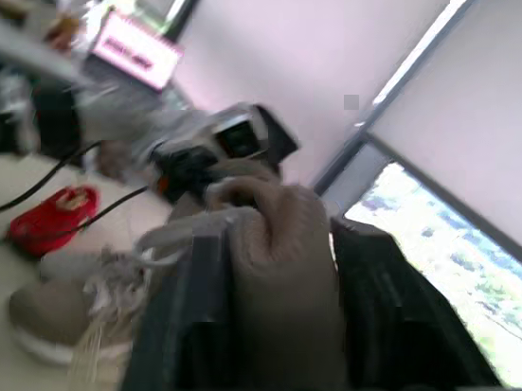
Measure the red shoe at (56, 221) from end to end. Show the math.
True size ≈ 13.6 cm
Edge pixels: (17, 246), (98, 195)
Size in the image = √((98 − 17)² + (246 − 195)²) = 96 px
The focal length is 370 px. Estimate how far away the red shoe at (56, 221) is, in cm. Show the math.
Distance from the camera = focal length × true size / size in the image = 370 × 13.6 / 96 = 52.4 cm
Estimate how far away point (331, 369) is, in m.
0.071
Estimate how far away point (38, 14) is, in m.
1.052
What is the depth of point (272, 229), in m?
0.089
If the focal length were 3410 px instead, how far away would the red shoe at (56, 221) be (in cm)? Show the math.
Distance from the camera = focal length × true size / size in the image = 3410 × 13.6 / 96 = 483.1 cm
